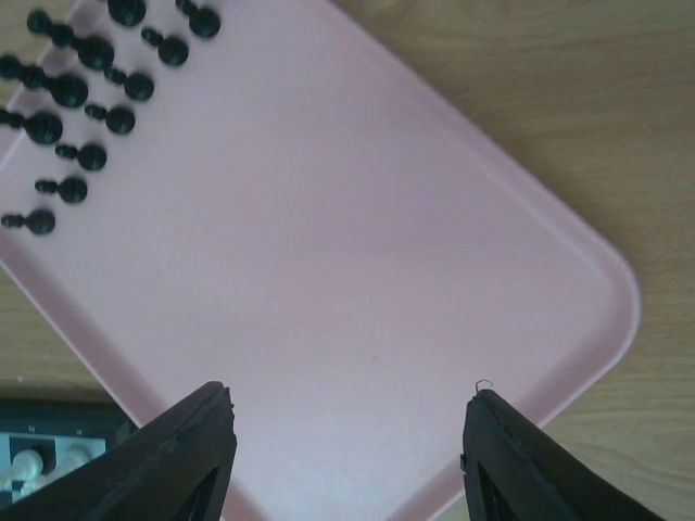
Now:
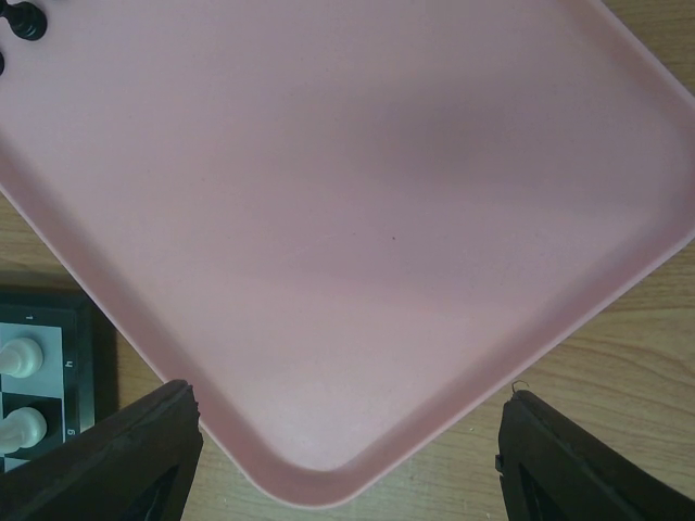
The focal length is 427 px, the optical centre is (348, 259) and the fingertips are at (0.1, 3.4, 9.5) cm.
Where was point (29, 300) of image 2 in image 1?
[78, 414]
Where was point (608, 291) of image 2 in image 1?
[564, 395]
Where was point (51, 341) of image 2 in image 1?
[97, 451]
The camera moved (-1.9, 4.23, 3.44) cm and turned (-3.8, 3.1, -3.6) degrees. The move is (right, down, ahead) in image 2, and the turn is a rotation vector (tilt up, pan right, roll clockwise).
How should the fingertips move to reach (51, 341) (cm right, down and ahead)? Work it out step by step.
Match in image 1: (97, 451)
Lens distortion: small
Corrected for the turn = (97, 451) rotated by (3.8, -3.1, 3.6) degrees = (61, 407)
Shift in y = 407 - 341 = 66 px
Pixels from centre = 407 - 259 = 148 px
Depth = (focal length · move down - pixels from centre · move ahead) / shift = (427 · 4.23 - 148 · 3.44) / 66 = (1806.21 - 509.12) / 66 = 1297.09 / 66 = 19.7 cm
Right of the camera ≈ -13.9 cm
Down from the camera ≈ 3.8 cm
Offset = (right, down, depth) - fingertips = (-13.9, 3.8, 19.7) - (0.1, 3.4, 9.5) = (-14.0, 0.4, 10.2) cm
Between the fingers? no
